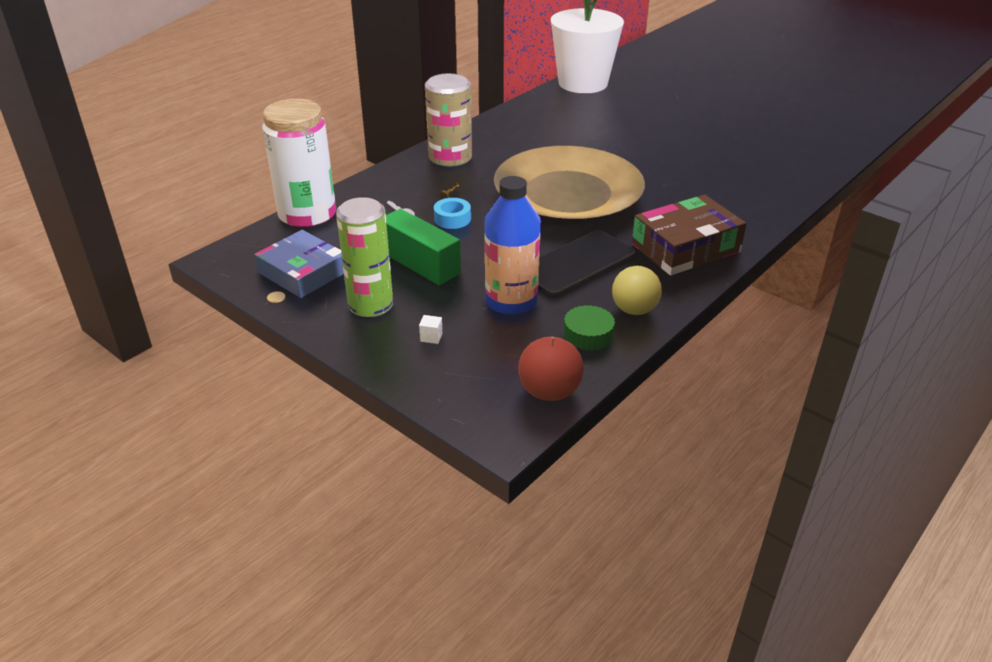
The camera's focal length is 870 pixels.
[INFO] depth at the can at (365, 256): 0.963 metres
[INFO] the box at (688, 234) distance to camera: 1.081 metres
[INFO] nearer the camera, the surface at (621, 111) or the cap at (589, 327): the cap at (589, 327)
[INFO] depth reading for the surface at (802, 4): 1.907 metres
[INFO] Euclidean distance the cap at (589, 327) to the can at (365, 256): 0.260 metres
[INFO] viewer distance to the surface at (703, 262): 1.105 metres
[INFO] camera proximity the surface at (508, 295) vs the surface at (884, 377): the surface at (884, 377)
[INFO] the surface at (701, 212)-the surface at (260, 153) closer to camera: the surface at (701, 212)
